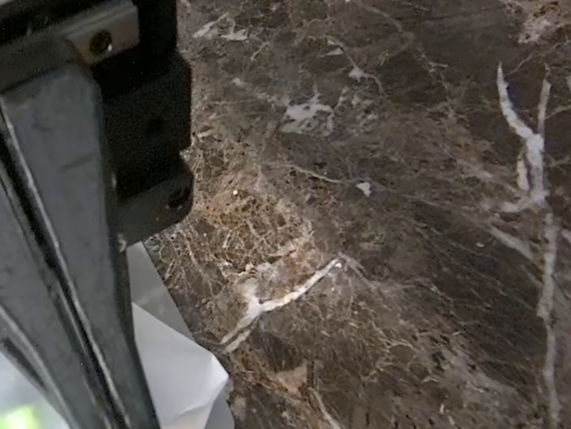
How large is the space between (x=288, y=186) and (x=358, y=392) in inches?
4.47

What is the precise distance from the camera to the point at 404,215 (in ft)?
0.981

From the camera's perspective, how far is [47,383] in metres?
0.084

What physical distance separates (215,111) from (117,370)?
0.958 feet

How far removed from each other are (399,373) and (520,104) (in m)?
0.138

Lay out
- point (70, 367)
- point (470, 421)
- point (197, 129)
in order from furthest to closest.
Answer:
1. point (197, 129)
2. point (470, 421)
3. point (70, 367)

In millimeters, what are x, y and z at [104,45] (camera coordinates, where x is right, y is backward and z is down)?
(-40, -120, -35)

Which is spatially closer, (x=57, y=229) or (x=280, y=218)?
(x=57, y=229)

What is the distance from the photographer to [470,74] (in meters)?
0.333

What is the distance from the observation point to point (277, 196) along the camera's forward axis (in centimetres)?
32.1

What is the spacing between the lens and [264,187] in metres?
0.327

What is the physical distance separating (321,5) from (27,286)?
0.336 metres

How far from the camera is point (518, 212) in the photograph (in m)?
0.288

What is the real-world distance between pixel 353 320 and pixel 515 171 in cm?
9.6

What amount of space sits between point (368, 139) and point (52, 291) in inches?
10.10

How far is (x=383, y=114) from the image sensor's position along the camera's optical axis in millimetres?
333

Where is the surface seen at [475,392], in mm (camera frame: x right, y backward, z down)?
(72, -251, 69)

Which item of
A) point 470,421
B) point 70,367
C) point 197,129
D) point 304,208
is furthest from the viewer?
point 197,129

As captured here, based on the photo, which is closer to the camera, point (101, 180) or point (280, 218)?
point (101, 180)

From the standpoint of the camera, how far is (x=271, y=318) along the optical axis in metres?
0.284

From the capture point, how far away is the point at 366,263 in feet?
0.951

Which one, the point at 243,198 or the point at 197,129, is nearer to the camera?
the point at 243,198

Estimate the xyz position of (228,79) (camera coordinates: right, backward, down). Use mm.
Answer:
(-40, -377, -81)
